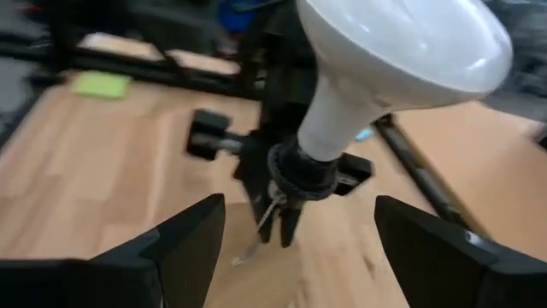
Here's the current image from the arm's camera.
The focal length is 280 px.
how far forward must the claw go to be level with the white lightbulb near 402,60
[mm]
approximately 25 millimetres
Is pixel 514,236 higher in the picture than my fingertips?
no
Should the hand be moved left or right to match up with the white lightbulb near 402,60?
right
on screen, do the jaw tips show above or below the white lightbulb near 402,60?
below
